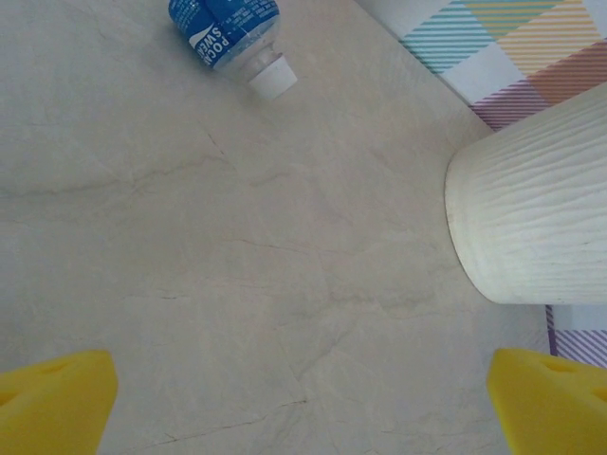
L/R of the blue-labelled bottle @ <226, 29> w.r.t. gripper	Left
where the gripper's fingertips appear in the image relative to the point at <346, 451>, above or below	Above
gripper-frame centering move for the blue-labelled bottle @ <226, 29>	5 centimeters left, 8 centimeters up
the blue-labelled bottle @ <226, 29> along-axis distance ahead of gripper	20 centimeters
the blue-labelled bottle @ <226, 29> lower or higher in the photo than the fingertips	Higher
